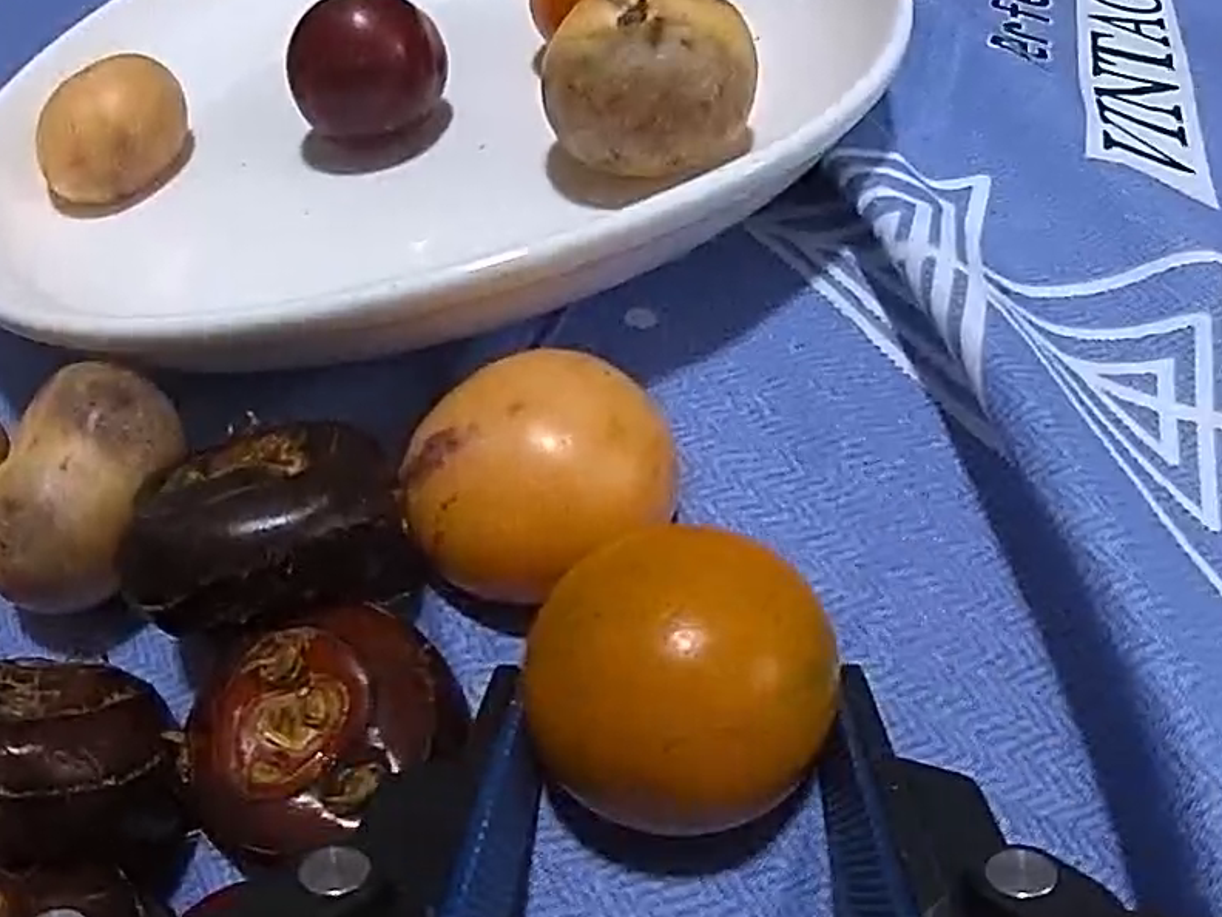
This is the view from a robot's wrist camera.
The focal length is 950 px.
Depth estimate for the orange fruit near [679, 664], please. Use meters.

0.099 meters.

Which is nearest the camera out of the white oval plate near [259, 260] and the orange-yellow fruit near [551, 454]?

The orange-yellow fruit.

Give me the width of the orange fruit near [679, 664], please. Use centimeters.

3.6 centimeters.

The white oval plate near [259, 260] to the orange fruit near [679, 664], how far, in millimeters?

144 millimeters.

